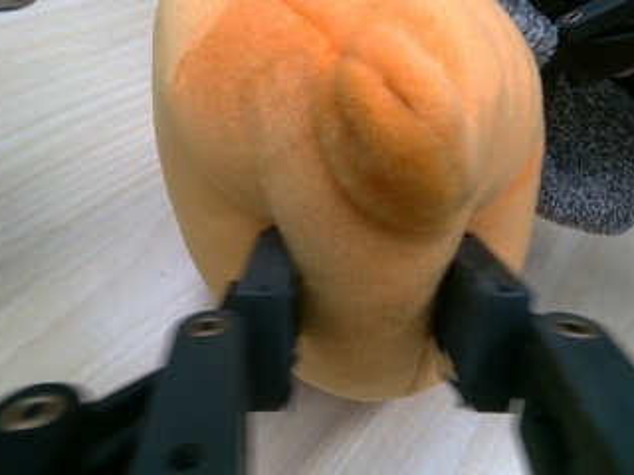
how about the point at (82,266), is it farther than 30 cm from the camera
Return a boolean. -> False
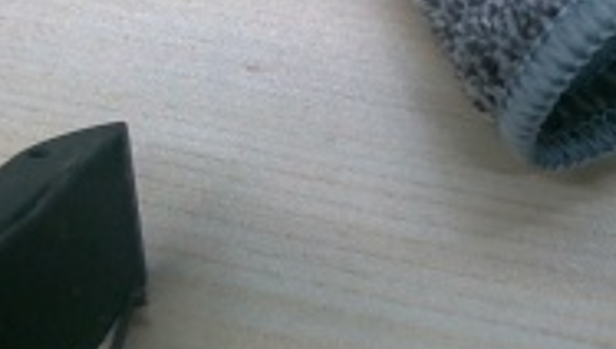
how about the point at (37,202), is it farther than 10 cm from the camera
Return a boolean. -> False
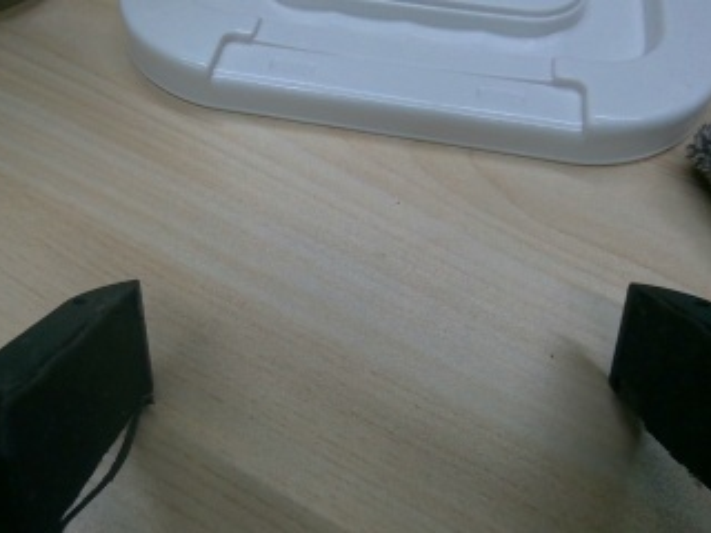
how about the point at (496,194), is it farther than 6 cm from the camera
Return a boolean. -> True
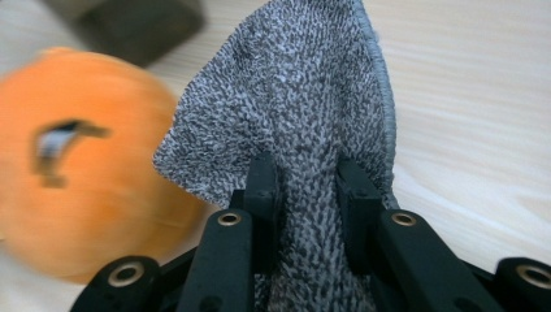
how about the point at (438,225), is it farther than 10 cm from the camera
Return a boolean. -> True
